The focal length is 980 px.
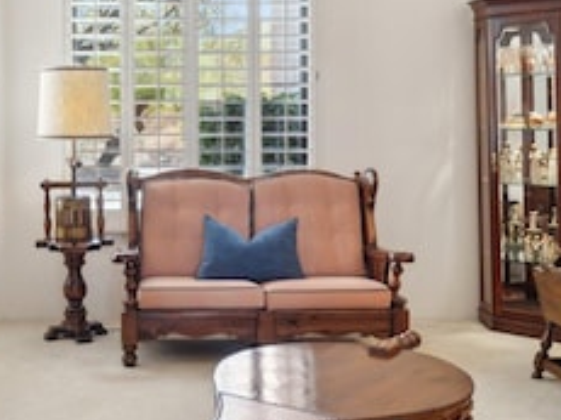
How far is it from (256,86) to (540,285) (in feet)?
7.43

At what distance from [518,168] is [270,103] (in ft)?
5.23

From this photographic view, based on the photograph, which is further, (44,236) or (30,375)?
(44,236)

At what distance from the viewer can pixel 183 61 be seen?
6327mm

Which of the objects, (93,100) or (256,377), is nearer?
(256,377)

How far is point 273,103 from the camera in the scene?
6488 millimetres

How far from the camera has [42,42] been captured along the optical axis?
6.18 meters

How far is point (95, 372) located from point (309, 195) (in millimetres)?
1723

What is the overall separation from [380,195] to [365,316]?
1340 mm

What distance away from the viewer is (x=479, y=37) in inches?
255

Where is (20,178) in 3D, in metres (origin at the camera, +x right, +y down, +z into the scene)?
(-1.70, -0.20, 6.25)

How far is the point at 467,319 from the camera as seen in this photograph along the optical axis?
6807mm

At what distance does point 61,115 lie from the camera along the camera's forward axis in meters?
5.58

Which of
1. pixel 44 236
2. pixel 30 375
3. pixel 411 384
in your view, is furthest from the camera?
pixel 44 236

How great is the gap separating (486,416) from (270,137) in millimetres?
2472

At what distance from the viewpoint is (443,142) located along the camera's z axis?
6.69 m

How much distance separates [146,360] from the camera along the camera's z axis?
18.3 ft

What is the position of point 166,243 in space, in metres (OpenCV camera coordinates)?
(-0.69, 0.20, 5.87)

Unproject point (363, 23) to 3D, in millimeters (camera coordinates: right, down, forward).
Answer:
(547, -1253, 6541)

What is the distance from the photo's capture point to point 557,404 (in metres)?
4.94

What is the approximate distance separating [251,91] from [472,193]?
1.63 m

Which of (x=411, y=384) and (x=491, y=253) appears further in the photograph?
(x=491, y=253)

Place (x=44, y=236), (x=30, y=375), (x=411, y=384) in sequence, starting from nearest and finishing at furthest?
(x=411, y=384) < (x=30, y=375) < (x=44, y=236)
